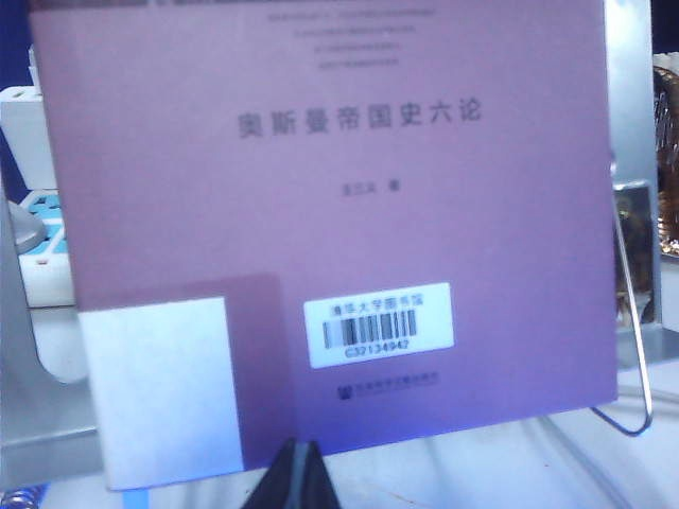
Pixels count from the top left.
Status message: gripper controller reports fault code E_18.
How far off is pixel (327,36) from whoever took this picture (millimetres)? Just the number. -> 119
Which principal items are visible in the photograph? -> A book, its labels and a metal stand
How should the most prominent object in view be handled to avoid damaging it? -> Grip its edges gently without bending it
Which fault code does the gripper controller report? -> E_18
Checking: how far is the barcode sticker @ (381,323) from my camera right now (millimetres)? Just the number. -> 126
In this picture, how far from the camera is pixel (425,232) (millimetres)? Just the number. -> 126
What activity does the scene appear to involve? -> Possibly picking up or placing a library book
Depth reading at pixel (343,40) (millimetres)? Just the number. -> 120
